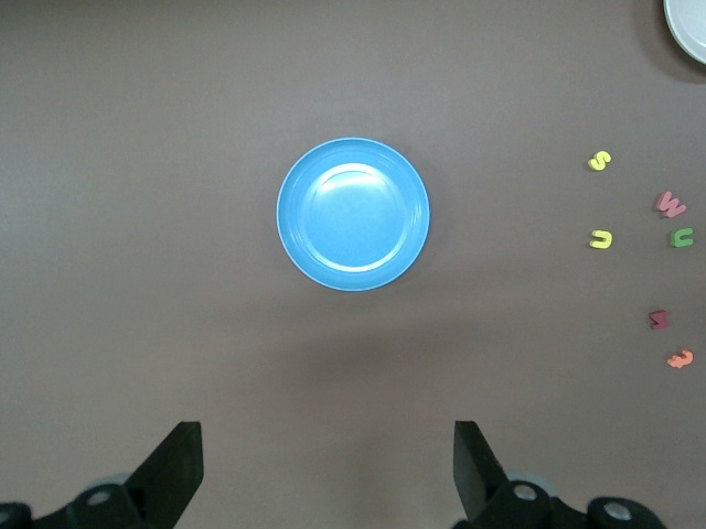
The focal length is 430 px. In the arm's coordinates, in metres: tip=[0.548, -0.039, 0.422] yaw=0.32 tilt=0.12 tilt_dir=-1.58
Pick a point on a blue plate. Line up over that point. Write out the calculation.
Blue plate: pixel (354, 201)
Spot straight below the gripper: (360, 254)
Gap right in the image: about -0.006 m
Gap up in the image: about 0.071 m
Image right, in the arm's axes = (cos(yaw), sin(yaw)) = (cos(0.32), sin(0.32)) = (0.949, 0.315)
Image up, in the arm's axes = (-sin(yaw), cos(yaw)) = (-0.315, 0.949)
Move = gap right * image right + gap up * image up = -0.006 * (0.949, 0.315) + 0.071 * (-0.315, 0.949) = (-0.028, 0.065) m
Goal = tip + move = (0.548, -0.039) + (-0.028, 0.065) = (0.520, 0.026) m
Distance to move = sqrt((-0.028)^2 + 0.065^2) = 0.071 m
Already lined up (within 0.02 m)? 0.071 >= 0.02, so no
